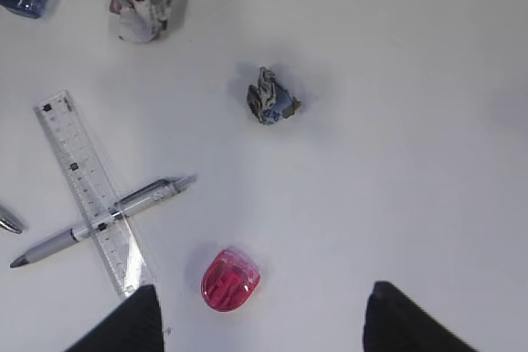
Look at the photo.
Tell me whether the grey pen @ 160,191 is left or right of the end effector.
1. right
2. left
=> 2.
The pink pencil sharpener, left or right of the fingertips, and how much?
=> Left 1.8 cm.
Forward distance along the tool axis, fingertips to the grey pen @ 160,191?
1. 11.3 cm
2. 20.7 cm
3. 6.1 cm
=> 2.
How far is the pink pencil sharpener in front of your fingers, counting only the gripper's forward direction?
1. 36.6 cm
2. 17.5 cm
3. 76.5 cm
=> 2.
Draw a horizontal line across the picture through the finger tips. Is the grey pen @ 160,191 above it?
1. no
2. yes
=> 2.
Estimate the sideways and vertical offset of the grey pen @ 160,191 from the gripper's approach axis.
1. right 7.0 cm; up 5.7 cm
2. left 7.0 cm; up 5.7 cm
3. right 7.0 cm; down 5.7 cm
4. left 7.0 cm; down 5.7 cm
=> 4.
